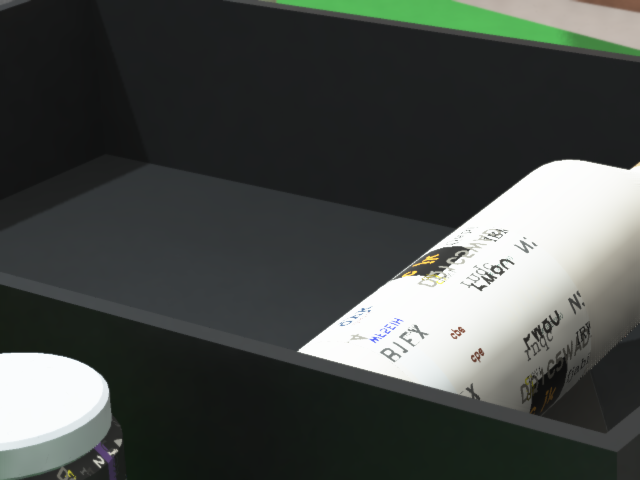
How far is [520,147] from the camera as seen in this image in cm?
113.1

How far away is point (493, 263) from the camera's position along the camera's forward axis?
0.873 m

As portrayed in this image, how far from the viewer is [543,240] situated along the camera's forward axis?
89.3 cm

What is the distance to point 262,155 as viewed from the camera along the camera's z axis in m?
1.248

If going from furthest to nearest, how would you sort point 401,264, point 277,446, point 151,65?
point 151,65, point 401,264, point 277,446

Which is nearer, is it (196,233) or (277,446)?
(277,446)

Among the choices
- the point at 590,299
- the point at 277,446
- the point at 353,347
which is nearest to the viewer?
the point at 277,446

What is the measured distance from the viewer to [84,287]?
1.122 metres

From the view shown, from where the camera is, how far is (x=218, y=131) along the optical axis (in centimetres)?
126.4

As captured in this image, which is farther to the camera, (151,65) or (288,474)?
(151,65)

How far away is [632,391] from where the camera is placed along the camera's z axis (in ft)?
3.180

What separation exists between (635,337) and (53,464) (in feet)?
1.336

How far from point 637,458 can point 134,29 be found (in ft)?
2.202

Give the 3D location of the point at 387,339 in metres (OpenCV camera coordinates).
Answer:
(0.027, 0.040, 0.820)

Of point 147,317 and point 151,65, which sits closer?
point 147,317

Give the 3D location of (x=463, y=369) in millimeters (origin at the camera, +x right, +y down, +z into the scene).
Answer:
(58, 53, 824)

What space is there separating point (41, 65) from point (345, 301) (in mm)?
297

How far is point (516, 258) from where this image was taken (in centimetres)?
87.9

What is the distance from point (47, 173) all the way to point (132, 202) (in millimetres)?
76

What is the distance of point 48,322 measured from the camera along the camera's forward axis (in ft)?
2.677

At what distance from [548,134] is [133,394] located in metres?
0.393

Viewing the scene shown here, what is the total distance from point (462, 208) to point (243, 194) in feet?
0.497

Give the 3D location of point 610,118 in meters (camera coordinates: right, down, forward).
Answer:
(0.156, -0.065, 1.089)
